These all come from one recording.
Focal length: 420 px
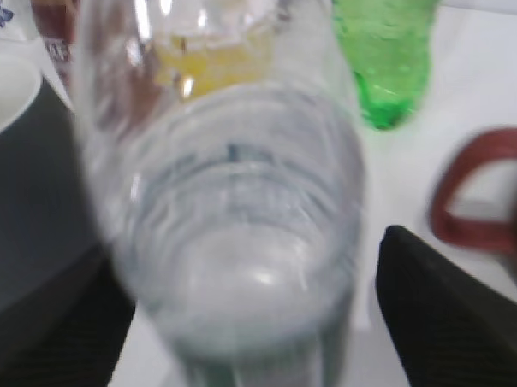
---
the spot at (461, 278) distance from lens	91 millimeters
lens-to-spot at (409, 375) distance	105 millimeters
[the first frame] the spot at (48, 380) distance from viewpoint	73 millimeters
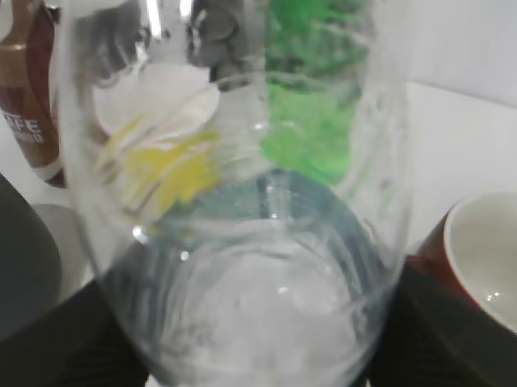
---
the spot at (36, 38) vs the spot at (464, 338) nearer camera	The spot at (464, 338)
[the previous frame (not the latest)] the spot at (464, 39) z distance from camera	287 millimeters
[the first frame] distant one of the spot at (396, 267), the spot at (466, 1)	The spot at (466, 1)
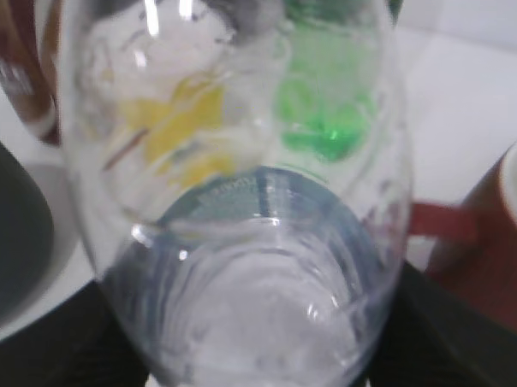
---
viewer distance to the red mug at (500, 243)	134 millimeters
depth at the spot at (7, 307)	200 millimeters
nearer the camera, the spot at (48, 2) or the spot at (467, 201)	The spot at (467, 201)
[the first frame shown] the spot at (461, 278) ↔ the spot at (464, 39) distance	253 millimeters
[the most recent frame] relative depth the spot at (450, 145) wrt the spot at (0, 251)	106 millimeters
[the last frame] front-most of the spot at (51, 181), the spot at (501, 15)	The spot at (51, 181)
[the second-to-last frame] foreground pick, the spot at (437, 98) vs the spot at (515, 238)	The spot at (515, 238)
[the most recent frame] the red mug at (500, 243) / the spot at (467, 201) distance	33 millimeters
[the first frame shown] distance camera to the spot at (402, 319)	106 millimeters
